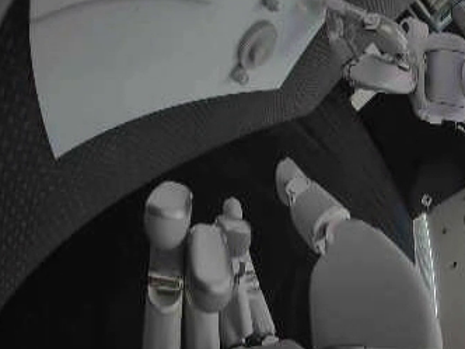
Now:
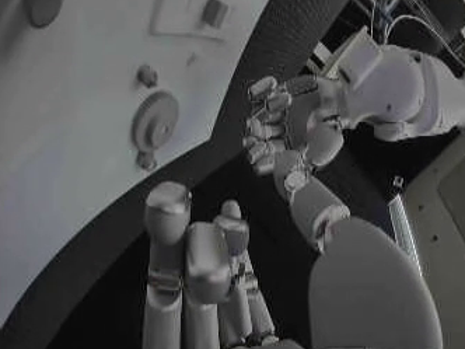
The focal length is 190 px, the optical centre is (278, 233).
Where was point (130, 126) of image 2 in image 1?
[240, 38]
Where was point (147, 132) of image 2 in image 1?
[252, 49]
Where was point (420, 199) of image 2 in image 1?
[446, 223]
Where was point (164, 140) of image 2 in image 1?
[261, 63]
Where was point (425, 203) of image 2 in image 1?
[449, 228]
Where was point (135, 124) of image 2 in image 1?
[244, 37]
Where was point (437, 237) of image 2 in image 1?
[457, 264]
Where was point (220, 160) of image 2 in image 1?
[277, 118]
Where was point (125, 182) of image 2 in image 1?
[216, 87]
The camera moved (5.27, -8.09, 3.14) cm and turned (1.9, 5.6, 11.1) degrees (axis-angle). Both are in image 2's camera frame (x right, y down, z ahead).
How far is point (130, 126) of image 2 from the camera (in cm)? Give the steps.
Same point in image 1: (240, 38)
Lens distortion: too large to triangulate
Depth by eye ≈ 14.5 cm
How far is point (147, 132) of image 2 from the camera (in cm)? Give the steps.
Same point in image 1: (252, 49)
Lens distortion: too large to triangulate
Depth by eye ≈ 16.0 cm
